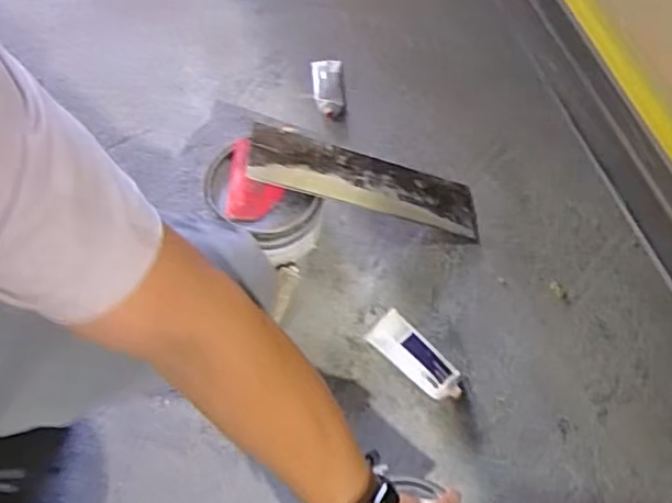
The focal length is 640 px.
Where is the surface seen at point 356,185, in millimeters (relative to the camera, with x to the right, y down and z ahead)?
(26, -86, 828)

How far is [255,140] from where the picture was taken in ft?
2.601

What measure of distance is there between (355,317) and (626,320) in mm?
361

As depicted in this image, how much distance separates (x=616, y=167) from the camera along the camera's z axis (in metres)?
0.545

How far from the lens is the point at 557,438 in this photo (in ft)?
2.626

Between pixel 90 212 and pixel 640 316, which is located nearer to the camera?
pixel 90 212

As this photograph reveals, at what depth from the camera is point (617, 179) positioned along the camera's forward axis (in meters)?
0.554

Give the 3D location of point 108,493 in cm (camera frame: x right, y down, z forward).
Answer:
(-26.9, 28.6, 76.2)

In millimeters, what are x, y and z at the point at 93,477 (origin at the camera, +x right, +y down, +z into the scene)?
(-287, 267, 764)

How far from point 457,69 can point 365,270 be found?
35.3 cm

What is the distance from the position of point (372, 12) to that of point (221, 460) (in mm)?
708

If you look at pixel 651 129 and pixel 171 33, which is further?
pixel 171 33

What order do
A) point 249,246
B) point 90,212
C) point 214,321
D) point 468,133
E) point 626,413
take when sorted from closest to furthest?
point 90,212
point 214,321
point 249,246
point 626,413
point 468,133

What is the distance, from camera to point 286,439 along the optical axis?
432 millimetres

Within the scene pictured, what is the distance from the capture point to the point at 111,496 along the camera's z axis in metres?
0.762

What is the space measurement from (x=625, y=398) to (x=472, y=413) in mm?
197

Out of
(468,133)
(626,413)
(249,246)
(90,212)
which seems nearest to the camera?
(90,212)

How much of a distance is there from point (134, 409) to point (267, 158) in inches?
13.72

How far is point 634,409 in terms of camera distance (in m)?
0.808

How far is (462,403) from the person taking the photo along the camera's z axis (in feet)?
2.645

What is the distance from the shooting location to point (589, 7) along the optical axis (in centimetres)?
42.7

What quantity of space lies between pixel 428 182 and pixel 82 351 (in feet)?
1.678

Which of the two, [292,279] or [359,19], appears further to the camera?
[359,19]
